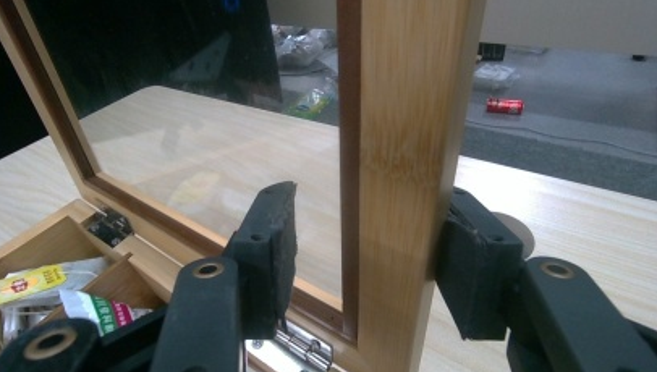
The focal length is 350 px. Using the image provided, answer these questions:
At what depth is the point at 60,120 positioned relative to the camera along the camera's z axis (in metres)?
0.189

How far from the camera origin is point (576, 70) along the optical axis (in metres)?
1.681

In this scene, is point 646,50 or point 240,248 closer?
point 240,248

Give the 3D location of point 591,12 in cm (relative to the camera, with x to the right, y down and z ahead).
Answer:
(83.7, -55.4, 111.1)

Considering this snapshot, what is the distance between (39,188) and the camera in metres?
0.368

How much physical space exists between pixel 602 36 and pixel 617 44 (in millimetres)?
53

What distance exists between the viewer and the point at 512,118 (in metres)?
1.447

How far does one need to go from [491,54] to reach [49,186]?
1.948 meters

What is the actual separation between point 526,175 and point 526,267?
268mm

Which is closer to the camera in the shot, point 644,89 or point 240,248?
point 240,248

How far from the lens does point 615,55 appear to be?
1.737 metres

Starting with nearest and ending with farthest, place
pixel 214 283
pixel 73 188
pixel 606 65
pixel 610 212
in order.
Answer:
pixel 214 283 → pixel 610 212 → pixel 73 188 → pixel 606 65

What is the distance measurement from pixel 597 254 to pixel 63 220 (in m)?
0.343

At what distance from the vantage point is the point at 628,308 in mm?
205

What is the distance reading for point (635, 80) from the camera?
1.560 metres

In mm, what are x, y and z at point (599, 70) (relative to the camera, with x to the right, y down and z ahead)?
(1287, -550, 1658)

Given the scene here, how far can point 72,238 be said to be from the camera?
0.217 meters

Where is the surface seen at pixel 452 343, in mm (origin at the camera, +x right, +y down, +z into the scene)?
(71, 91, 201)

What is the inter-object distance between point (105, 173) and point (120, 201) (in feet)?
0.082

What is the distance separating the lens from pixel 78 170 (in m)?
0.201

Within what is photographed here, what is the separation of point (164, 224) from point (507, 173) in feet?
0.890

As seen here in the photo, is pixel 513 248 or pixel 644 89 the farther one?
pixel 644 89

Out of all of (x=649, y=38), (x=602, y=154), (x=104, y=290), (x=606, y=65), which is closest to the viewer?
(x=104, y=290)
